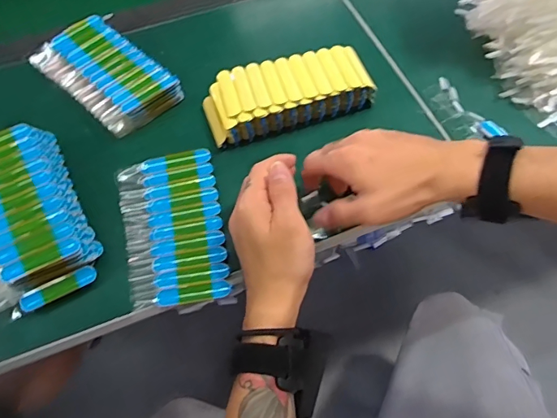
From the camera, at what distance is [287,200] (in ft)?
1.16

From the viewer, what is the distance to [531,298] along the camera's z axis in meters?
1.17

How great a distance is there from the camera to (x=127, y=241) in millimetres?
417

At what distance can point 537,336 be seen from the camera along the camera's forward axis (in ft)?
3.86

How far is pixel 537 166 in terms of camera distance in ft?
1.02

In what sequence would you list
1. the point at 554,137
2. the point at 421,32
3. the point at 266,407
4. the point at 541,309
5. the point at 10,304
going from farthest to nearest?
the point at 541,309 → the point at 421,32 → the point at 554,137 → the point at 10,304 → the point at 266,407

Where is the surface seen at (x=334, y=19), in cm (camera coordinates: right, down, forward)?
(7.1, -23.6, 57.0)

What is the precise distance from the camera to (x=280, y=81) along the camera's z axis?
0.46 metres

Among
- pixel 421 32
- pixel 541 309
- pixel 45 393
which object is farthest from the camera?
pixel 541 309

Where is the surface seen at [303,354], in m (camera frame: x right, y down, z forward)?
(0.019, 0.112, 0.353)

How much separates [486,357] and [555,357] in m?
0.71

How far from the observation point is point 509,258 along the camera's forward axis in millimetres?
1180

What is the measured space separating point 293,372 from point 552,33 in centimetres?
43.4

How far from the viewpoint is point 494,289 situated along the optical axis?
3.953ft

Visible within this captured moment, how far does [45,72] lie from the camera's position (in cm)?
50.8

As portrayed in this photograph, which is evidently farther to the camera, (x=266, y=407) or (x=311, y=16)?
(x=311, y=16)

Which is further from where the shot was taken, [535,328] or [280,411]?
[535,328]

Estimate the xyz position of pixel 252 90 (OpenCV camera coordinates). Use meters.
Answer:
(-0.026, -0.118, 0.456)

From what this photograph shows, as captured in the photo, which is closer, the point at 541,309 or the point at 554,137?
the point at 554,137

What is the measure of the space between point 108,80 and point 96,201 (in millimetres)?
143

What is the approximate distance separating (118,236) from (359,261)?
88.4 centimetres

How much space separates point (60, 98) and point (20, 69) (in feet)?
0.25

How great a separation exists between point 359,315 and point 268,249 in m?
0.92
